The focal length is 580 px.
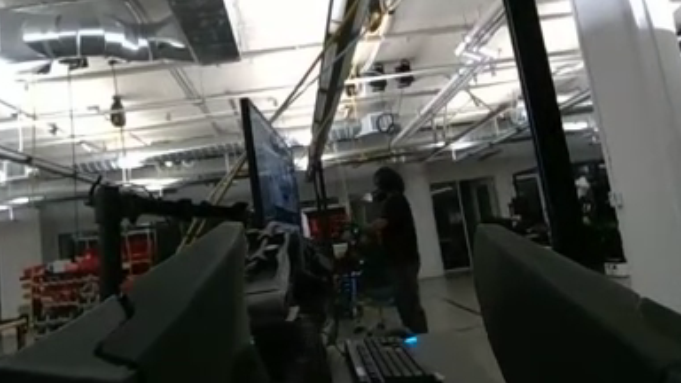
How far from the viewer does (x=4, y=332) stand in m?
4.33

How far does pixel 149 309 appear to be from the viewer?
0.07m

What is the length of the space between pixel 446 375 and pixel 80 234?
201.70 inches

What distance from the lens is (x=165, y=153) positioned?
5732 mm

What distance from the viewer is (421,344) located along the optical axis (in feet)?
4.66

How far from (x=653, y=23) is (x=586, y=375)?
420.2cm

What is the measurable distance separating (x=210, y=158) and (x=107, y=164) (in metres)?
1.03

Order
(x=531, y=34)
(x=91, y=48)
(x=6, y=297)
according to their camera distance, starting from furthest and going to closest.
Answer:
1. (x=6, y=297)
2. (x=91, y=48)
3. (x=531, y=34)

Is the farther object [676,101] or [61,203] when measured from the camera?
[61,203]

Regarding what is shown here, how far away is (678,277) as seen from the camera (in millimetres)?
3546

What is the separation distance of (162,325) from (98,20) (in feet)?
12.67

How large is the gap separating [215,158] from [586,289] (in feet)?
19.45

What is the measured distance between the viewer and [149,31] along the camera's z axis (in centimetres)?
371.0

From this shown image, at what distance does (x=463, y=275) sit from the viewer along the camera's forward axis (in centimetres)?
559.7

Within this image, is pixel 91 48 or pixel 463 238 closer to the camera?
pixel 91 48

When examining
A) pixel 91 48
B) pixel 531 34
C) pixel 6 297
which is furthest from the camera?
pixel 6 297

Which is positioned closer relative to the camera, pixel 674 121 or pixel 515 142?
pixel 674 121

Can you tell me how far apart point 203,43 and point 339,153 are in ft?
7.75

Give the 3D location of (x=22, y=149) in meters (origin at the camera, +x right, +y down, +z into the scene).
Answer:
(-3.113, -0.404, 5.410)

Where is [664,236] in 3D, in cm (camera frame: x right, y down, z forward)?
(194.4, 26.5, 358.7)

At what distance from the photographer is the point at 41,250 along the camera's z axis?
17.657ft

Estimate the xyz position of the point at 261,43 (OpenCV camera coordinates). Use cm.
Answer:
(-63.6, -119.0, 451.2)

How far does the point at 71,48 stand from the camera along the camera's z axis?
3.46m
